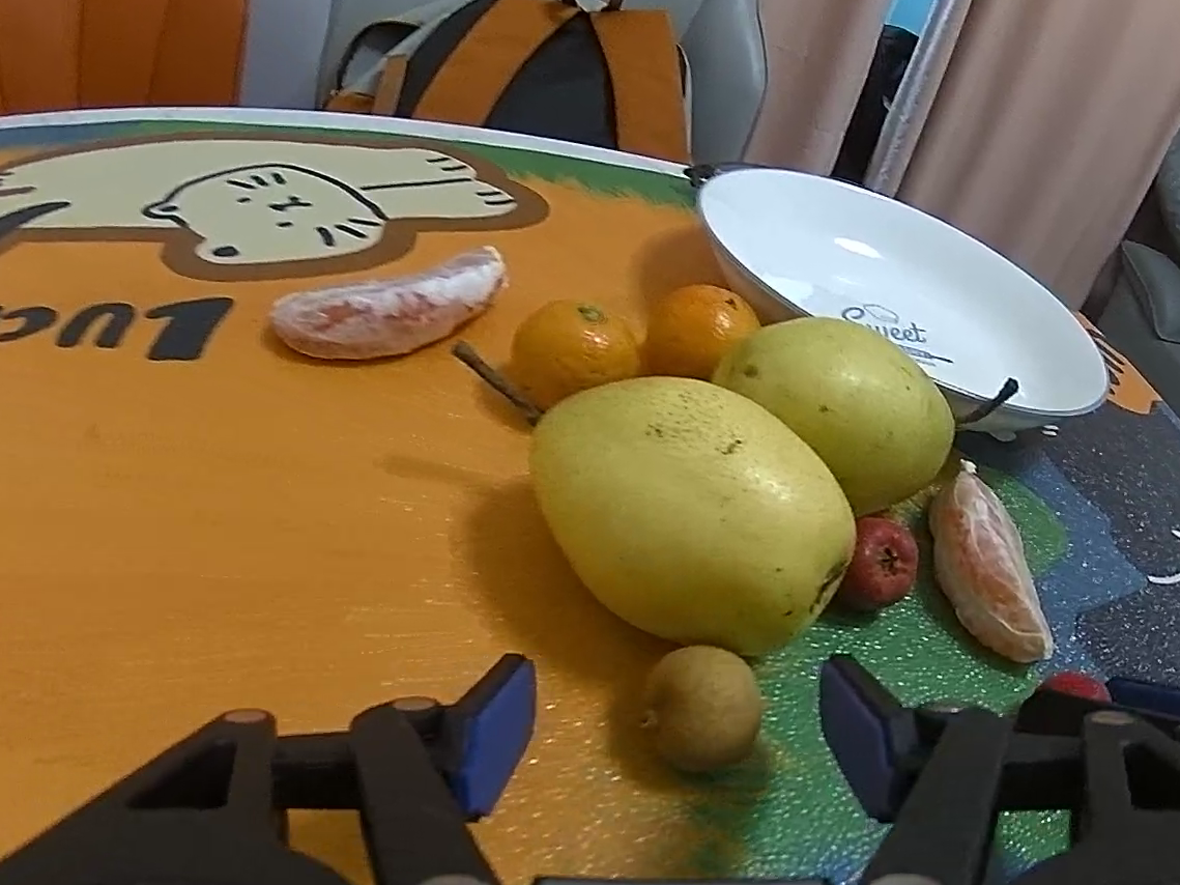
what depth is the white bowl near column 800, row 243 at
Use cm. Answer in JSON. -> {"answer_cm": 37.1}
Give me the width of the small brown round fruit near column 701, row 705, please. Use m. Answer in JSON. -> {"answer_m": 0.025}
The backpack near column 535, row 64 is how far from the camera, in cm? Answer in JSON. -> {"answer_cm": 62.7}
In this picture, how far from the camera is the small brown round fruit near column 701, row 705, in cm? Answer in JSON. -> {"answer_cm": 15.5}
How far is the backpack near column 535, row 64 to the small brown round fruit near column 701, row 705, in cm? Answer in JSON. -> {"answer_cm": 65.6}
